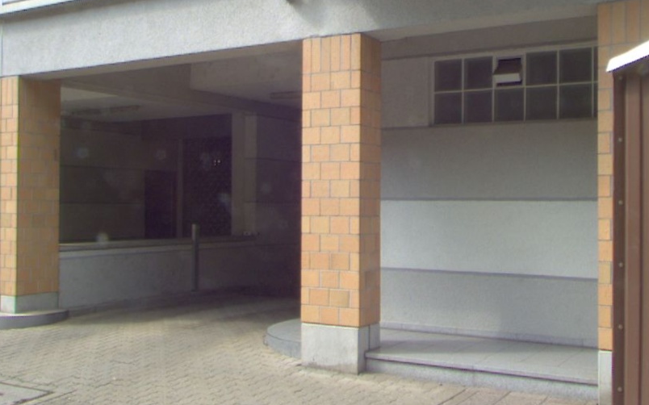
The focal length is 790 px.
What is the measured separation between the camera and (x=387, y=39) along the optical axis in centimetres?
691

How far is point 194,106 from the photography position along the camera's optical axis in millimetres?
12329

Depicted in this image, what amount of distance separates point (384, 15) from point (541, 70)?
168cm

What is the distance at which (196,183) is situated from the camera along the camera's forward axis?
18403 mm

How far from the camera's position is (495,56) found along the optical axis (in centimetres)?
754

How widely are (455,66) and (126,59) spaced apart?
337cm

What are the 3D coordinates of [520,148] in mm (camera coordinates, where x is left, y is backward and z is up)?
(-1824, -7319, 479)

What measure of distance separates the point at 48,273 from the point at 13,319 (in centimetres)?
68

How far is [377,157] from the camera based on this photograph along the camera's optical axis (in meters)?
6.95

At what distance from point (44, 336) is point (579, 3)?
20.5ft

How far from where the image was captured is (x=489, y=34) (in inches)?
292

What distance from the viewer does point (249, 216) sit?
13037 mm

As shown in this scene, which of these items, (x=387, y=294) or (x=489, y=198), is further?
(x=387, y=294)

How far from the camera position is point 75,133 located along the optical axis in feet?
50.8

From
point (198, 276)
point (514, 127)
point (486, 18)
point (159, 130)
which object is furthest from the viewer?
point (159, 130)

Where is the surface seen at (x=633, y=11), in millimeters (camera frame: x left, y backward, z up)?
(-2190, -5527, 1299)

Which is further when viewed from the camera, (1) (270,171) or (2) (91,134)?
(2) (91,134)

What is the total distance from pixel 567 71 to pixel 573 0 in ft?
5.04

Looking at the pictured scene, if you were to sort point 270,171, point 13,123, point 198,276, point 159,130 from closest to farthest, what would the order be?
point 13,123 → point 198,276 → point 270,171 → point 159,130

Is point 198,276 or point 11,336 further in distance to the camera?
point 198,276

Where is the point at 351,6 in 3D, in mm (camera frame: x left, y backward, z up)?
(-237, -6781, 1622)

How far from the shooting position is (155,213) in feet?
57.8

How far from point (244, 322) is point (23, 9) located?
4.21 metres
